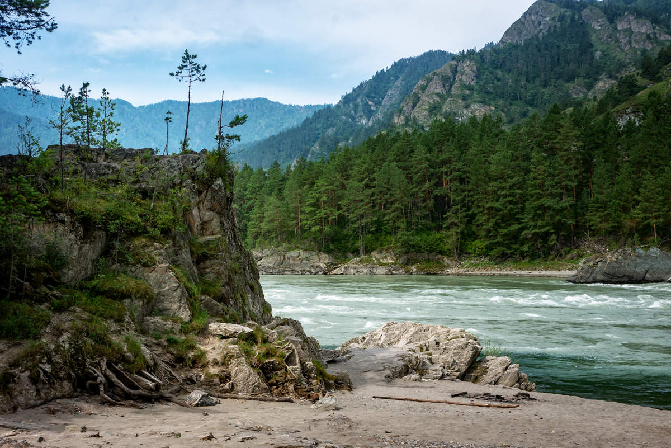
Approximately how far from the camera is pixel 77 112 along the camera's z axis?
1192 cm

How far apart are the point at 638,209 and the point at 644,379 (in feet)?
157

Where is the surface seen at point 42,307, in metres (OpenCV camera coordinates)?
(-5.23, 1.50, 7.78)

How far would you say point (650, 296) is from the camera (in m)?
32.1

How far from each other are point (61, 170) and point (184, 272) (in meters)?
3.89

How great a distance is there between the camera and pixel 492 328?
21.4 m

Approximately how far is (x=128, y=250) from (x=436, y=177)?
71586mm

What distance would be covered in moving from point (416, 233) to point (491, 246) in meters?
12.0

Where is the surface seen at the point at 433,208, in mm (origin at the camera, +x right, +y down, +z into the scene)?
(17357, -2670, 77125)

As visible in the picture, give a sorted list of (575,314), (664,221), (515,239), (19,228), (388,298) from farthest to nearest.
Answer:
(515,239) → (664,221) → (388,298) → (575,314) → (19,228)

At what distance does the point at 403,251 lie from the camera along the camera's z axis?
6756cm

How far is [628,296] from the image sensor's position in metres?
32.5

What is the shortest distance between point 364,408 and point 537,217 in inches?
2414

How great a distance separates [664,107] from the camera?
2665 inches

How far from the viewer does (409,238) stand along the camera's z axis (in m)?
67.9

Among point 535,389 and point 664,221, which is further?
point 664,221

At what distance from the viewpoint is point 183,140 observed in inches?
660

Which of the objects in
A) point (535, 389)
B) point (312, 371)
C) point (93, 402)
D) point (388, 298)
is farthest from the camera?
point (388, 298)

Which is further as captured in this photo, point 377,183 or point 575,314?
point 377,183

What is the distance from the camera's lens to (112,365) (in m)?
7.58

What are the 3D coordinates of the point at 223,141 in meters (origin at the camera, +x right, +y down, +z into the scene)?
(-4.81, -3.53, 18.70)

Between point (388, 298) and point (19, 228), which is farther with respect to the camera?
point (388, 298)

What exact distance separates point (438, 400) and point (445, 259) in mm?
58647
